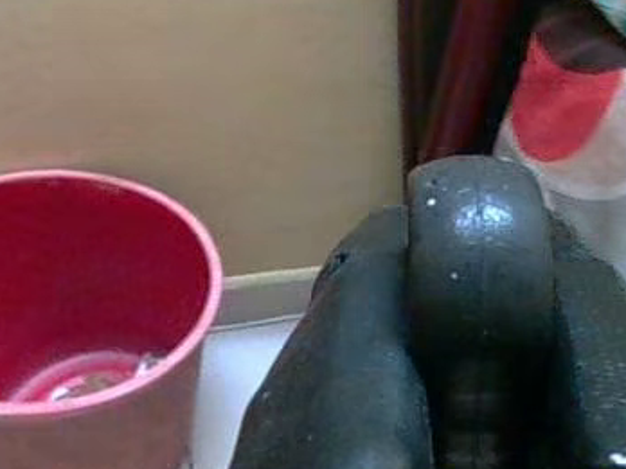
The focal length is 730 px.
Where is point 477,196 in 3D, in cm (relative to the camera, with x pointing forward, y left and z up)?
(7.0, -1.6, 0.4)

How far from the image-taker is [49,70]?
0.663 meters

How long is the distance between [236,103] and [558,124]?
1.072ft

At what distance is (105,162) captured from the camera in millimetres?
743

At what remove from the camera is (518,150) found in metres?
0.558

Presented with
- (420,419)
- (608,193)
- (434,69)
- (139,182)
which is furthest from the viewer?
(139,182)

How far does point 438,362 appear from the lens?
66mm

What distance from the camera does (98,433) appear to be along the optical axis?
641 mm

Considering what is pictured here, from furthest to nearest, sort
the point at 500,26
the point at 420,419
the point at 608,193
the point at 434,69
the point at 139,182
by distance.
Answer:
the point at 139,182 > the point at 434,69 > the point at 500,26 > the point at 608,193 > the point at 420,419

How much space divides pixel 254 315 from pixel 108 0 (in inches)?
16.67

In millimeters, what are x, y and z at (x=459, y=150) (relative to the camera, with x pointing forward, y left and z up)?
(641, -133, 76)

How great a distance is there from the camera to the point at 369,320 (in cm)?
6.7

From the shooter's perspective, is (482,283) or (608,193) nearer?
(482,283)

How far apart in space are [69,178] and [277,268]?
26.1cm

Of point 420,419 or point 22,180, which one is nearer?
point 420,419

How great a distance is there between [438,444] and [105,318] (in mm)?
808

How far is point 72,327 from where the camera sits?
2.758 ft

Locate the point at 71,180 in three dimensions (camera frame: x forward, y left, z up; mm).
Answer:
(725, 229, 53)

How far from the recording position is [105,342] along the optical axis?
0.857m

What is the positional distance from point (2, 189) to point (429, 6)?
1.422ft

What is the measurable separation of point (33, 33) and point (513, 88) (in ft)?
1.347

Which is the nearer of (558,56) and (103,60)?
(558,56)

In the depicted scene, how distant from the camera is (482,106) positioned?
0.607 meters
